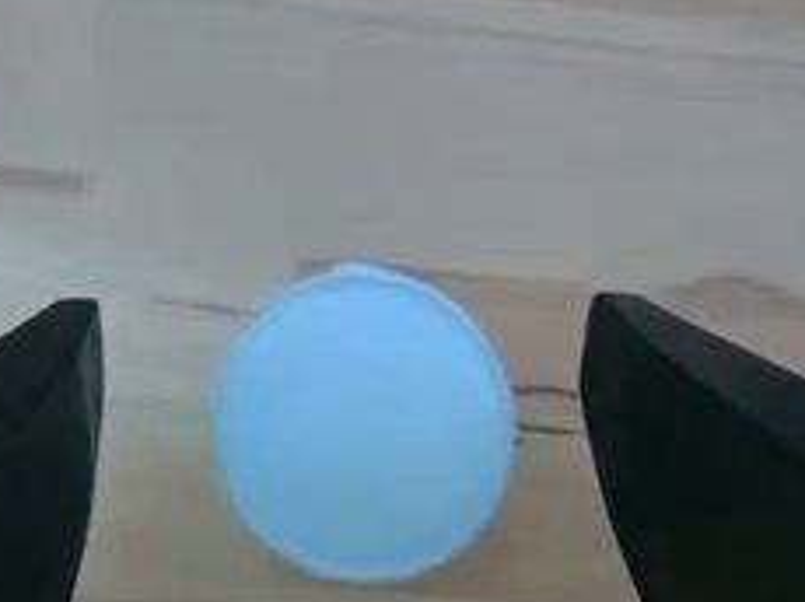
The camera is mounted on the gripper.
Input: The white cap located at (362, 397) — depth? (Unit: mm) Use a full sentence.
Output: The depth of the white cap located at (362, 397) is 97 millimeters.
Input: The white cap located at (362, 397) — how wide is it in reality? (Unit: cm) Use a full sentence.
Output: Side to side, the width of the white cap located at (362, 397) is about 2.6 centimeters.
